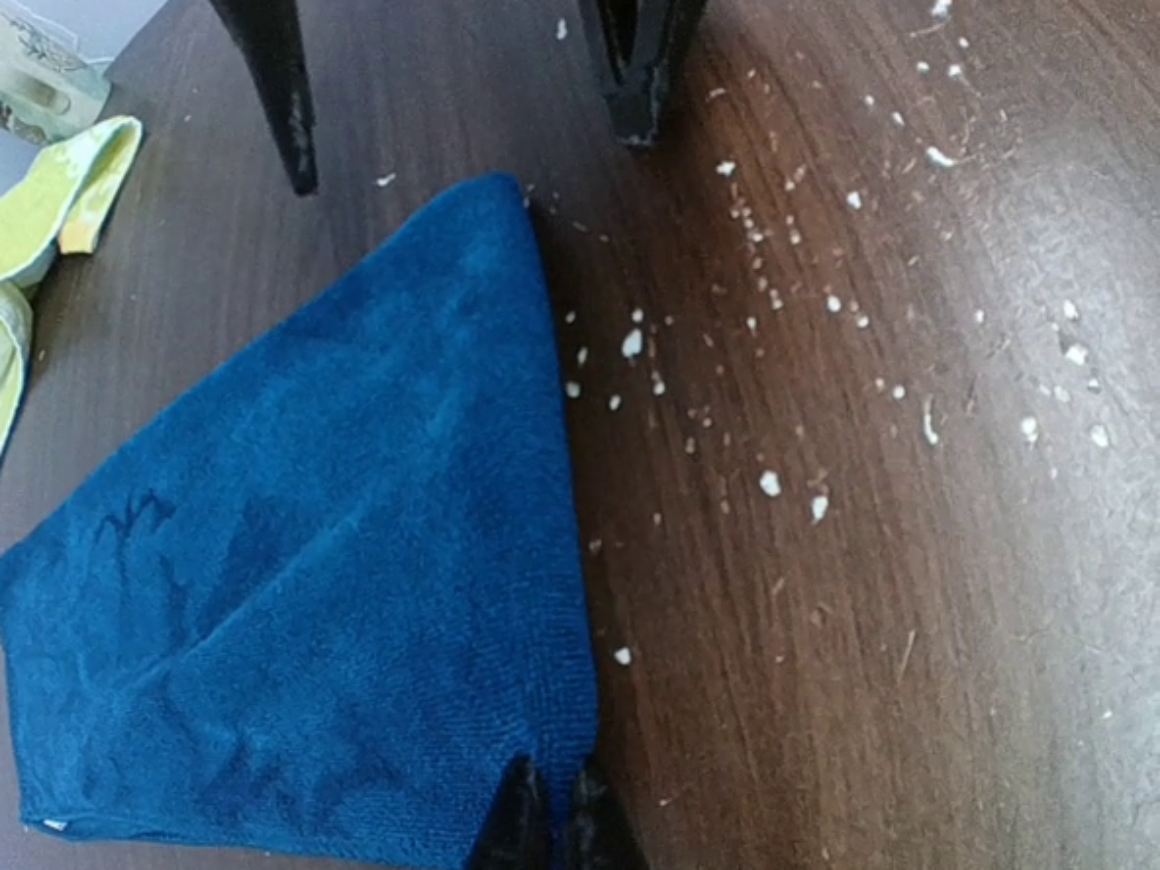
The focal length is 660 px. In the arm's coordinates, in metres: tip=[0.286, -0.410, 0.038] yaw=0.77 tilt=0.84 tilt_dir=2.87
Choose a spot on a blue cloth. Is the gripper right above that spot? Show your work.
Blue cloth: at (290, 629)
Where the gripper would land: (623, 758)
Offset right in the picture ≈ -0.080 m
Offset up in the picture ≈ 0.023 m
Picture right, in the arm's axes = (cos(yaw), sin(yaw)) = (cos(0.77), sin(0.77)) = (0.718, 0.696)
Picture up, in the arm's axes = (-sin(yaw), cos(yaw)) = (-0.696, 0.718)
Move = offset right * picture right + offset up * picture up = -0.080 * (0.718, 0.696) + 0.023 * (-0.696, 0.718) = (-0.073, -0.039) m
Target = tip + move = (0.286, -0.410) + (-0.073, -0.039) = (0.213, -0.449) m
Distance to move = sqrt((-0.073)^2 + (-0.039)^2) = 0.083 m
Lined up (within 0.02 m)? 0.083 >= 0.02, so no
